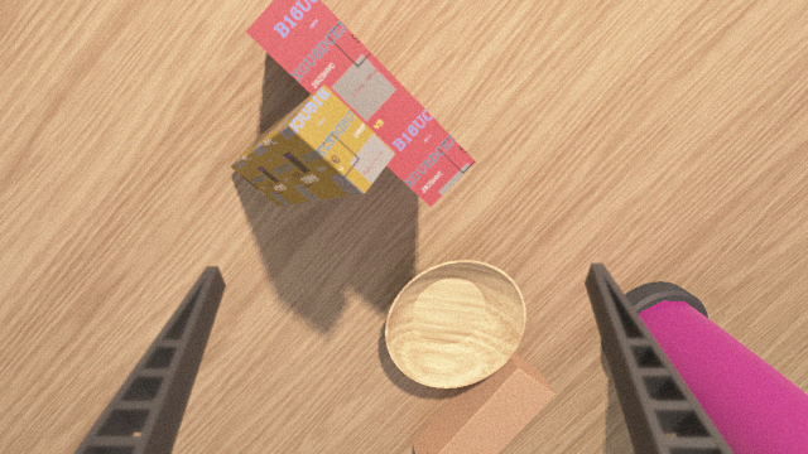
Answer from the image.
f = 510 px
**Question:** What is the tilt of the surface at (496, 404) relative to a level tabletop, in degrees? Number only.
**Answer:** 1

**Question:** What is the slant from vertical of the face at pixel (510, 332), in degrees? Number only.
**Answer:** 42

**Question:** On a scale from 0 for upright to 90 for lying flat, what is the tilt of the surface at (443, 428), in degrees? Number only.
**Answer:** 0

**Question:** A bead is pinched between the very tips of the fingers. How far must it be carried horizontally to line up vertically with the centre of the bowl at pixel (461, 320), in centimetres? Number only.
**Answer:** 16.4

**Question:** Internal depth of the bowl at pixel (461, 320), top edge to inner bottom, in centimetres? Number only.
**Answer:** 2.3

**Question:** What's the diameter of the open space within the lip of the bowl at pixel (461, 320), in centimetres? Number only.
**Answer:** 10.5

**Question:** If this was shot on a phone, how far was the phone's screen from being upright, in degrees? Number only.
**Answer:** 68

